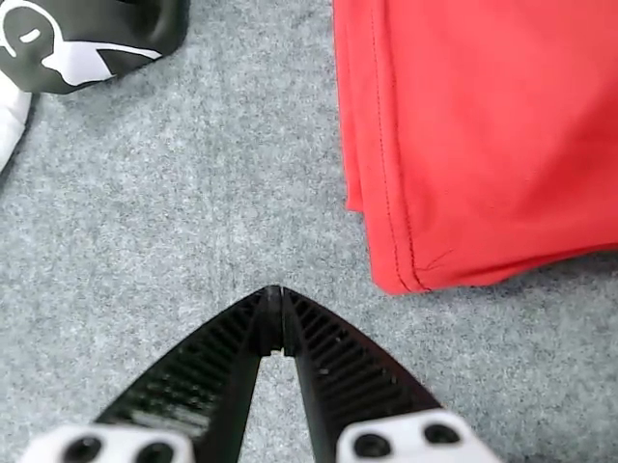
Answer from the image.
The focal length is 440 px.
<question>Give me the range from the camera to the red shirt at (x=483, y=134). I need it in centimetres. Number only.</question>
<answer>17.1</answer>
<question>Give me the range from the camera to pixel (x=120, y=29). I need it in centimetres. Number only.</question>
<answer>20.5</answer>
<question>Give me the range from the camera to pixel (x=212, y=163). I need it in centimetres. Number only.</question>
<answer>22.2</answer>
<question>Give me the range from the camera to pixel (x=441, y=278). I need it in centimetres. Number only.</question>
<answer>17.1</answer>
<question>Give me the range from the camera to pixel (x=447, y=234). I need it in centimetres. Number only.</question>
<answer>17.1</answer>
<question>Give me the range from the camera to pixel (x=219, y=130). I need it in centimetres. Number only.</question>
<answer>22.1</answer>
